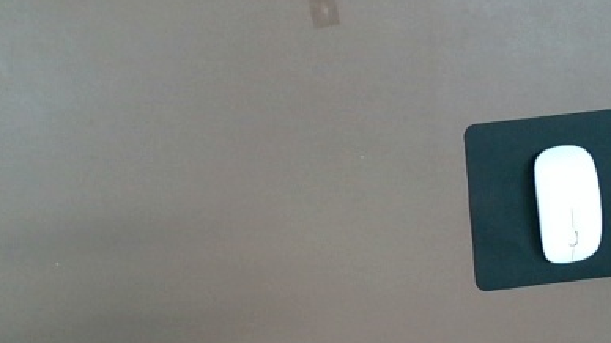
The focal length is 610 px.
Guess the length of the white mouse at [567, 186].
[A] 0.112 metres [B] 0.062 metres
[A]
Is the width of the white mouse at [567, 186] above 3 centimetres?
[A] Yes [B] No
[A]
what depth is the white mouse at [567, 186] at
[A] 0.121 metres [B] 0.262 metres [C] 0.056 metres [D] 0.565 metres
[D]
